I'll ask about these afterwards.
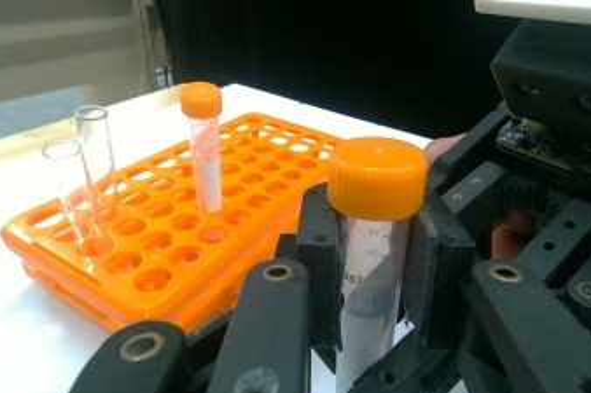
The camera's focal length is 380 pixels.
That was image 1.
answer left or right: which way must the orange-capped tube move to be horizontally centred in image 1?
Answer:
right
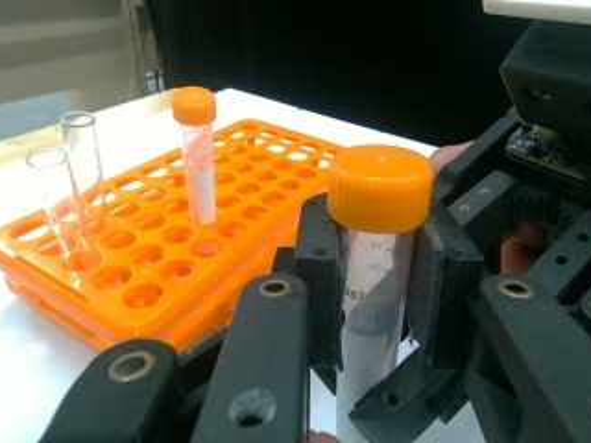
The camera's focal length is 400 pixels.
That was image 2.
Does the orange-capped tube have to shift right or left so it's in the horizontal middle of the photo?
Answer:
right
